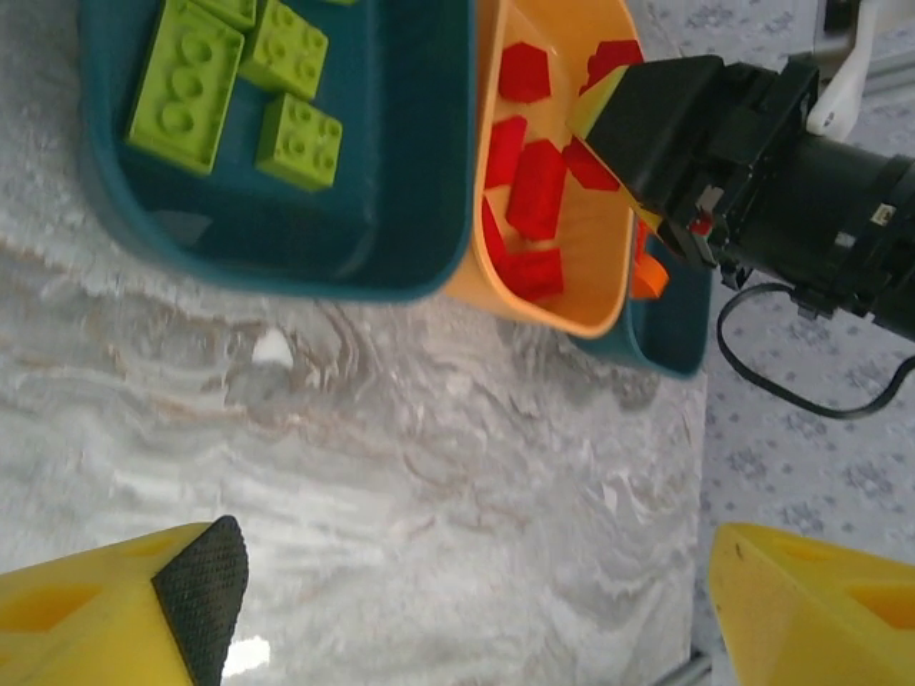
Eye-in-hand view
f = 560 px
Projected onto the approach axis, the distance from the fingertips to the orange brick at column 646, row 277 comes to 0.411 meters.
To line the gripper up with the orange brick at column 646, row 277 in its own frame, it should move 0.157 meters to the right and 0.091 meters down.
